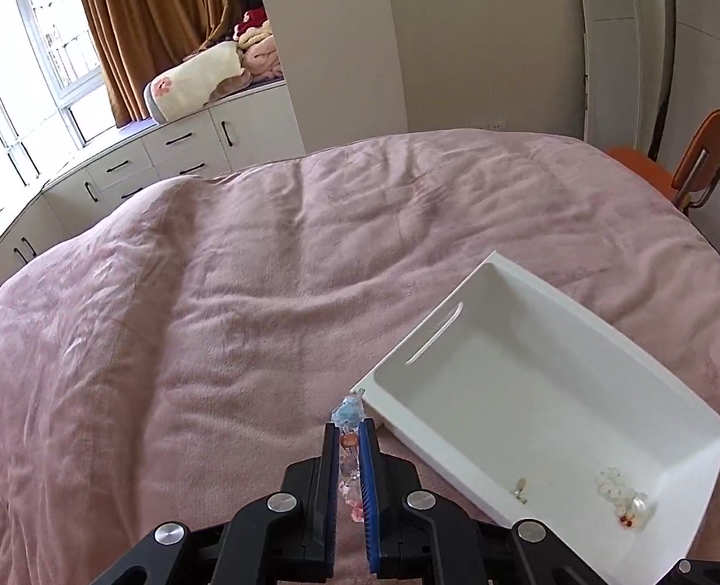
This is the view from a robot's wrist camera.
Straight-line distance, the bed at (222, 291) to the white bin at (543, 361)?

Around 39.4 centimetres.

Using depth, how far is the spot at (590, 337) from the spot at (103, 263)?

Around 69.0 centimetres.

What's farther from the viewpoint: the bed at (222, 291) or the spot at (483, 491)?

The bed at (222, 291).

